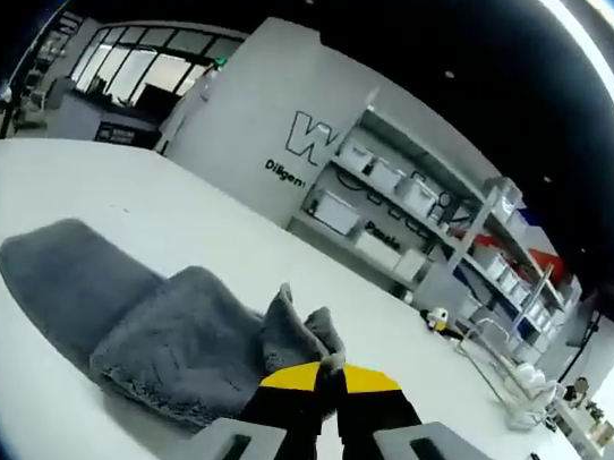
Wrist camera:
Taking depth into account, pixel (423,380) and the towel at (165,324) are 0.48 m apart.
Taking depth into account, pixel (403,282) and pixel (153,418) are 2.21 m apart.
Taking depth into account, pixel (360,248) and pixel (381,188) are 0.60 m apart.
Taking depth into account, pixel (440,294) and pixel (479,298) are 1.59 m apart.
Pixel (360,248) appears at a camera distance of 2.18 m.
